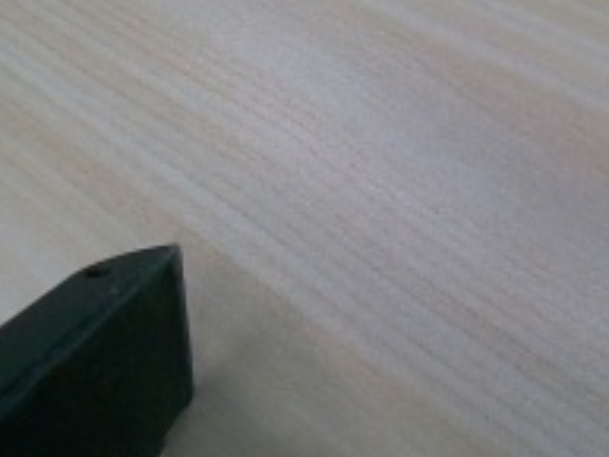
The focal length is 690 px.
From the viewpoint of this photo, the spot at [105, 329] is 7.0cm away.
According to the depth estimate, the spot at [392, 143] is 11.8cm from the camera.
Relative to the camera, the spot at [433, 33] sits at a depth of 12.7cm.
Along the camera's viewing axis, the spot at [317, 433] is 9.9cm out.
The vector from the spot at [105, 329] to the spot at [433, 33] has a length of 8.5cm.
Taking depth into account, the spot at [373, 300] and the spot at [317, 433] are 2.1cm apart.
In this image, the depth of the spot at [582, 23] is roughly 12.2cm.
